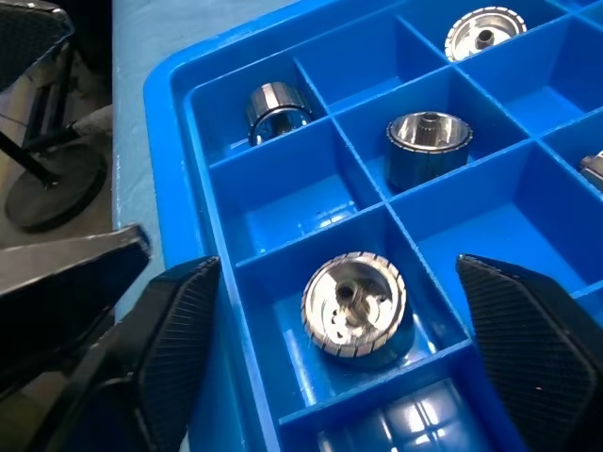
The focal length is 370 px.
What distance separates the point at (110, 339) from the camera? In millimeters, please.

around 65 mm

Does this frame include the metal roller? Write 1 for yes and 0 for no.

1

